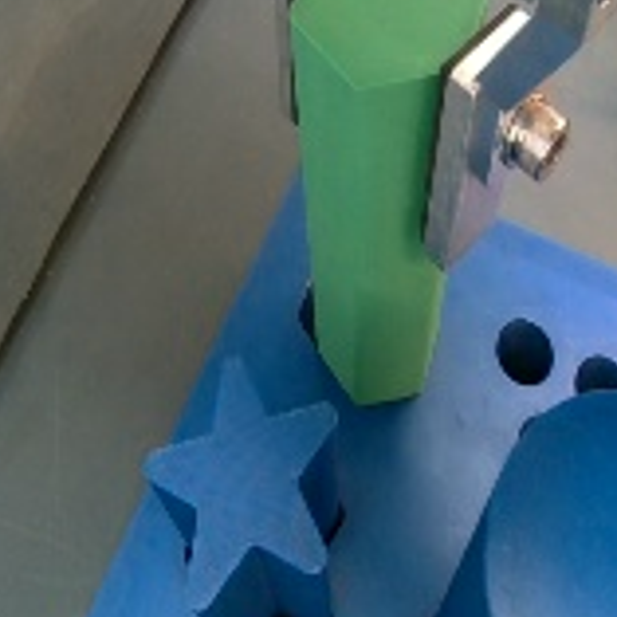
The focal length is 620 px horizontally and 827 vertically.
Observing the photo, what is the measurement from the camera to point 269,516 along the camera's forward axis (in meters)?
0.134

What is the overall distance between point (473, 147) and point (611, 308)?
0.393 ft

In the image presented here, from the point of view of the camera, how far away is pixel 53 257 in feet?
0.949

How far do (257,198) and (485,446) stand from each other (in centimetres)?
15.1

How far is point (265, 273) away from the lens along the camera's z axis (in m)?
0.220

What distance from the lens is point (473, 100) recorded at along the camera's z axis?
106 mm

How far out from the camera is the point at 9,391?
0.263 metres

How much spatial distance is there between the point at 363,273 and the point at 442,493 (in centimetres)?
6.4

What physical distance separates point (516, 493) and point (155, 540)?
129 mm

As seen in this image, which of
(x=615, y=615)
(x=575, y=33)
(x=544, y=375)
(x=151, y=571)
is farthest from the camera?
(x=544, y=375)

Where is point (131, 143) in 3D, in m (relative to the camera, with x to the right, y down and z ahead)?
(-0.089, -0.063, 0.315)

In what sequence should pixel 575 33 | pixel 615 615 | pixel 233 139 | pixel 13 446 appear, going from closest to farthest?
pixel 615 615 < pixel 575 33 < pixel 13 446 < pixel 233 139

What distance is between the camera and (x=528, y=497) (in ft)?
0.269

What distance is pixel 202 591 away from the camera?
129 millimetres

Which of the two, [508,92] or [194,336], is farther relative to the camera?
[194,336]

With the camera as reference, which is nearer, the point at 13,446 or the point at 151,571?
the point at 151,571

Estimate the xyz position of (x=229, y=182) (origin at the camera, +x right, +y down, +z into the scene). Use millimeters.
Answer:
(-38, -46, 302)

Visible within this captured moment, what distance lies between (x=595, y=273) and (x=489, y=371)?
0.166ft

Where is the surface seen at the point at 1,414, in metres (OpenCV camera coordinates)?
(-0.125, 0.032, 0.259)

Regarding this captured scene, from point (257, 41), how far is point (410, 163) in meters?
0.234

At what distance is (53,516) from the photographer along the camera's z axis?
0.241m

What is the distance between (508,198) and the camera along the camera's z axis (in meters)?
0.289

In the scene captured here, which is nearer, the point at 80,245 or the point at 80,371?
the point at 80,371
